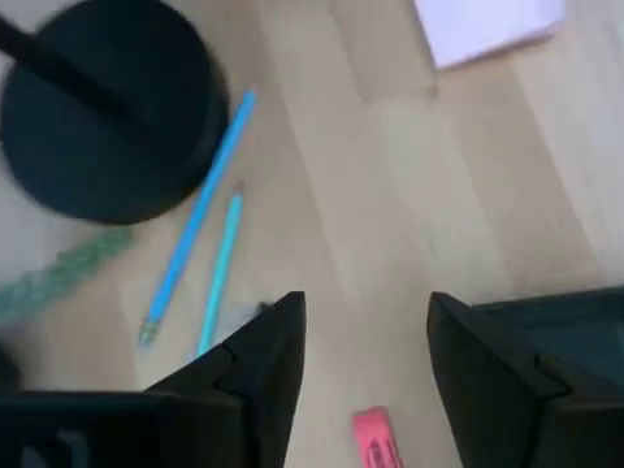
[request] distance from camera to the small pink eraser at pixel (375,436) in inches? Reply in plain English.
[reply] From the lens, the small pink eraser at pixel (375,436) is about 9.2 inches away.
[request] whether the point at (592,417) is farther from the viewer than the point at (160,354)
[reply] No.
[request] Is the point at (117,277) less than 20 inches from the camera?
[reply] Yes.
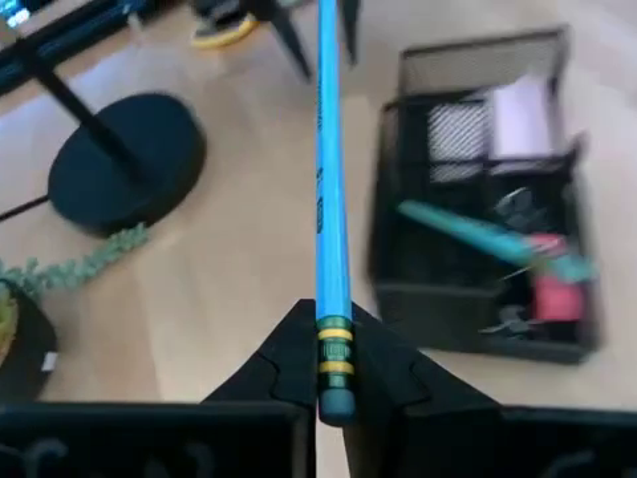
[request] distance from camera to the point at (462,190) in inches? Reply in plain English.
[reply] From the lens, the point at (462,190) is about 11.9 inches away.
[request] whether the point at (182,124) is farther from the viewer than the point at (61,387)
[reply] Yes.
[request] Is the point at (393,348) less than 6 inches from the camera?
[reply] Yes.
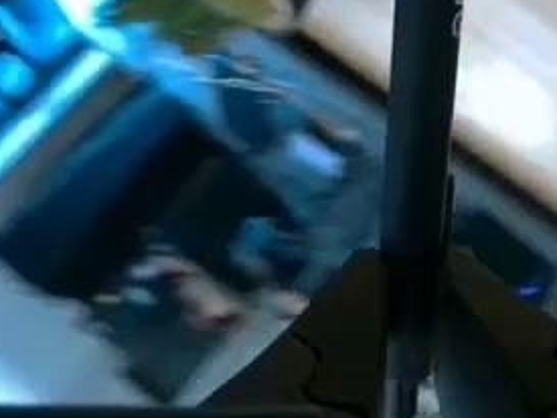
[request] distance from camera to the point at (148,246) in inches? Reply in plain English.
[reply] From the lens, the point at (148,246) is about 150.4 inches away.
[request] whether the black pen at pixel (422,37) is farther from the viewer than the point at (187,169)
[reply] No.
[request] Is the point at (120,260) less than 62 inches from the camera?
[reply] No.
